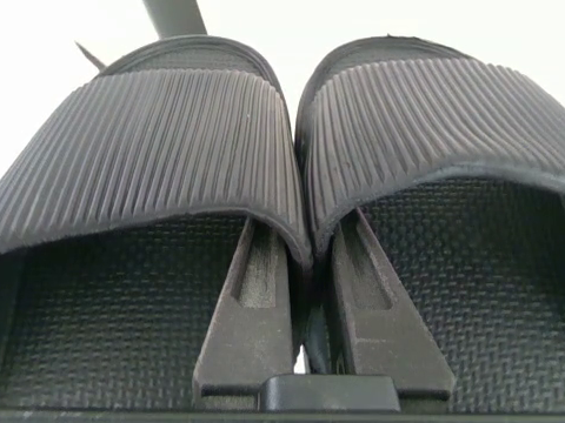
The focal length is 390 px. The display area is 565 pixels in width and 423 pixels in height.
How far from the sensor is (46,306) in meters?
0.104

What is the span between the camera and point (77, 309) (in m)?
0.105

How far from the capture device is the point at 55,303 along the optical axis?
10.5cm

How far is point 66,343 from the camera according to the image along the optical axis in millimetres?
101

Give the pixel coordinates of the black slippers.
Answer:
(183, 141)

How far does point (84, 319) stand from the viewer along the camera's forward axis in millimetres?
104
